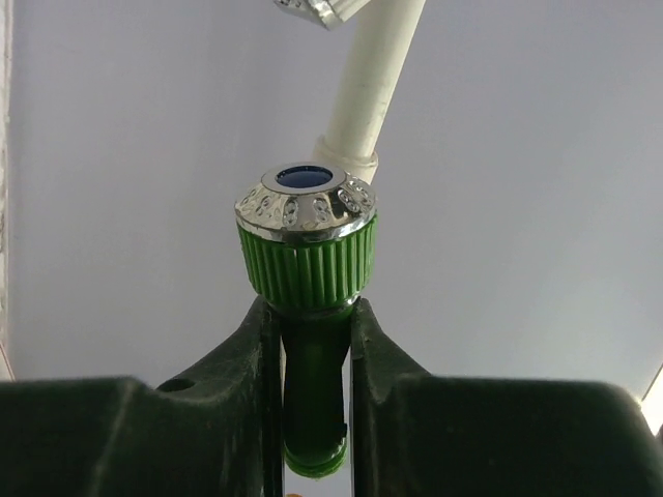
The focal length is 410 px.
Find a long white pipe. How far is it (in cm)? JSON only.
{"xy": [387, 21], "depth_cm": 16.1}
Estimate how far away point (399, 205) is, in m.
0.66
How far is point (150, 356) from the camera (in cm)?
69.4
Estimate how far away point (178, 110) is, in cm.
58.3
